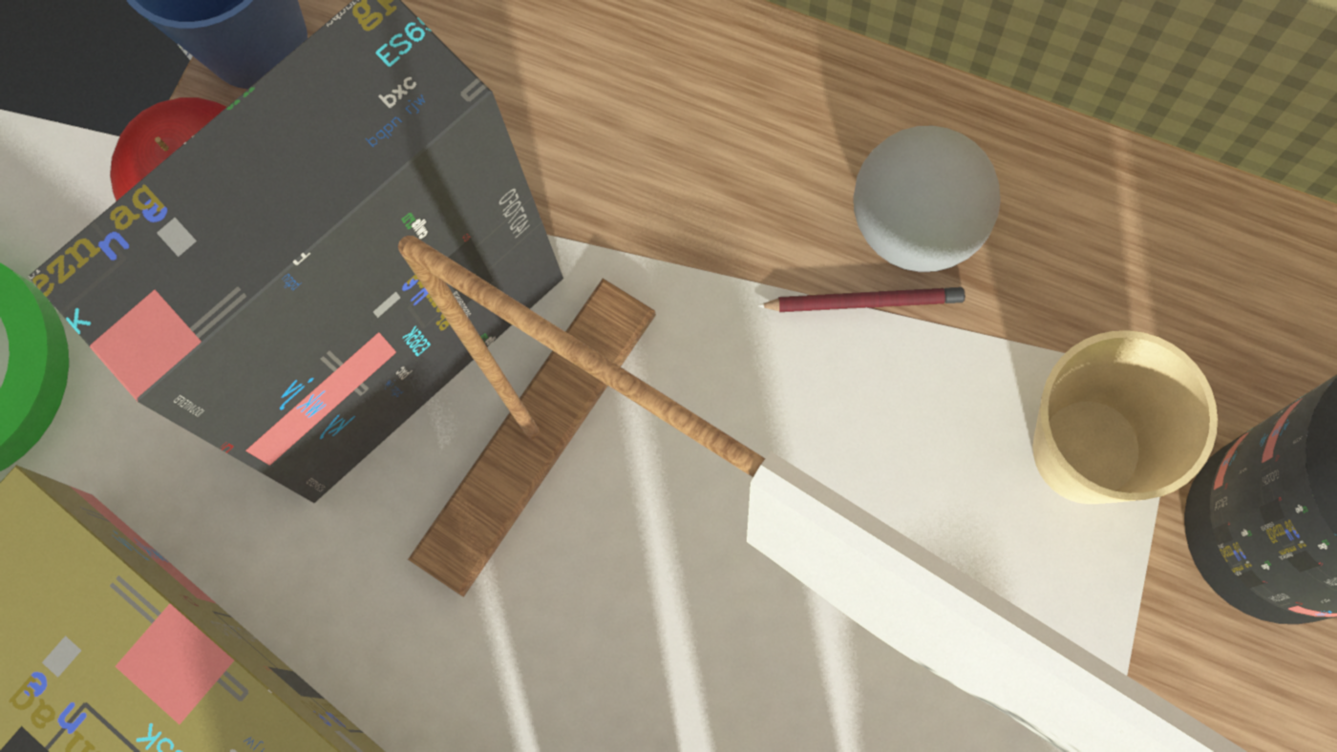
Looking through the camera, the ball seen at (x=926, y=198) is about 66.9 cm away.
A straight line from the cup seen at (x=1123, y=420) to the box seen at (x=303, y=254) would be 38.7 cm long.
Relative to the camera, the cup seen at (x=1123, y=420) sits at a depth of 70.2 cm.
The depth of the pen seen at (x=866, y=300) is 71.8 cm.
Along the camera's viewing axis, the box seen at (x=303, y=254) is 51.5 cm out.
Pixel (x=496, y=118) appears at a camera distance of 54.5 cm.
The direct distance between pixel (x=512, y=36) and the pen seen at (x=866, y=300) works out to 22.5 cm.
